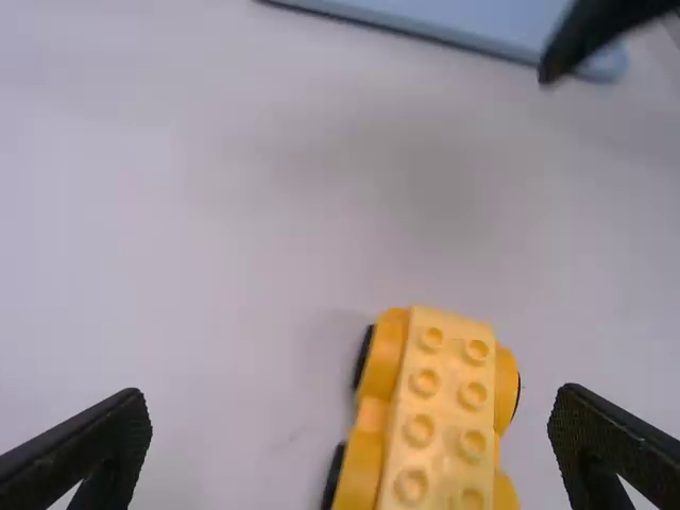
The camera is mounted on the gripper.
If you measured straight from the car at [445, 415] to the surface at [250, 208] with a ruler, what would you get? 15.2 cm
distance from the surface at [203, 249] to the surface at [198, 78]? 16.4 cm
Measure how far the surface at [663, 366] and the surface at [180, 464] are from each other. 22.4 cm
Is the surface at [275, 159] more in the foreground than the surface at [203, 249]? True or false? False
What's the z-distance of the car at [445, 415] from the camera? 13.1 cm
Which of these is closer to the viewer: the surface at [318, 128] or the surface at [663, 366]? The surface at [663, 366]
